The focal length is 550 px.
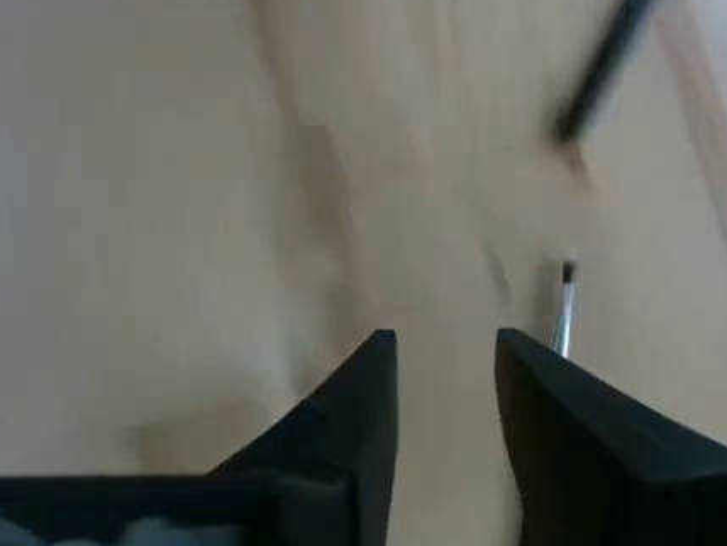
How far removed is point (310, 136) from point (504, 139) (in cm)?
5.1

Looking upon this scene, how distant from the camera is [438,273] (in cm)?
14.1

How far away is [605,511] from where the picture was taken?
6.2 centimetres

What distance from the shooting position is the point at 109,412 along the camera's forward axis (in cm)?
13.8

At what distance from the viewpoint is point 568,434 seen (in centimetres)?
7.1

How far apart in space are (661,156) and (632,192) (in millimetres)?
13

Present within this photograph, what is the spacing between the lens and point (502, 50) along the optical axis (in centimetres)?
14.8

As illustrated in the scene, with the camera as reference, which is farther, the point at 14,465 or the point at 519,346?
the point at 14,465

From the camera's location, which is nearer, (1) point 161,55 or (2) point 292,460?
(2) point 292,460

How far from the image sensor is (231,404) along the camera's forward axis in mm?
138

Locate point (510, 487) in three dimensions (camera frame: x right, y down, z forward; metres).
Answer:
(0.037, 0.053, 0.135)

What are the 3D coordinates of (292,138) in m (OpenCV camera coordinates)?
(-0.018, -0.035, 0.145)

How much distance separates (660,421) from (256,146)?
11.4cm

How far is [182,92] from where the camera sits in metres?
0.147

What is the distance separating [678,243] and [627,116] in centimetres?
3.7

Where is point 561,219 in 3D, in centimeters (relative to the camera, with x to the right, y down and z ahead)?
(5.3, -1.4, 14.2)

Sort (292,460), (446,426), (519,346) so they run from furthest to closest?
(446,426)
(519,346)
(292,460)

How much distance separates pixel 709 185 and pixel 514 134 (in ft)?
0.183

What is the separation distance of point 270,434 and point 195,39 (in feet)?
0.394

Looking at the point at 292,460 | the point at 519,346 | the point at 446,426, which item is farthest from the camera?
the point at 446,426

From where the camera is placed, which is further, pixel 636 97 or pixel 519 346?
pixel 636 97

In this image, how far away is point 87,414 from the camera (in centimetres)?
13.8

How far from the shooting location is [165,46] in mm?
148
